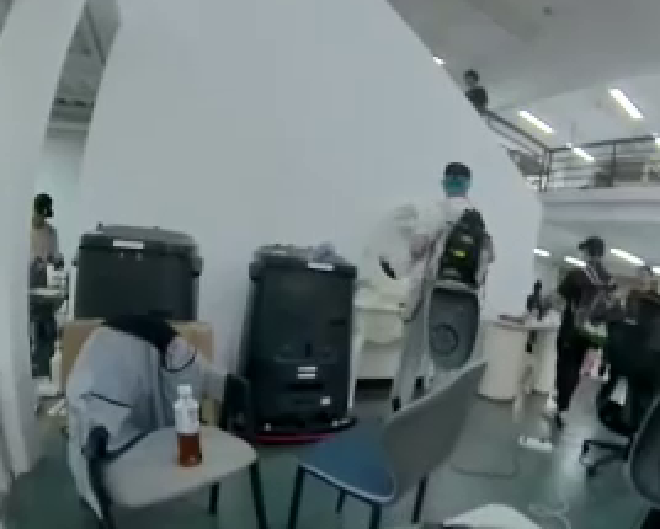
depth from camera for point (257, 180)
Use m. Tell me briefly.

In camera coordinates, point (257, 180) has a depth of 2.534 m.

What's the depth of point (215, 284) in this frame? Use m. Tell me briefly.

From the lens, point (215, 284) is about 2.459 m away.

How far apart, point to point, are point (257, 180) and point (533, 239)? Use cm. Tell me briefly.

The Euclidean distance from point (257, 180) to point (533, 239) measures 281.1 cm.

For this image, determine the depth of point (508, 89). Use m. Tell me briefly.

Looking through the camera, point (508, 89) is about 7.077 m away.

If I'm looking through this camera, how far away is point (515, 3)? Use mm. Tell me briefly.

Point (515, 3) is at a depth of 5272 mm.

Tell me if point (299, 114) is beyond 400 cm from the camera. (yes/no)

No

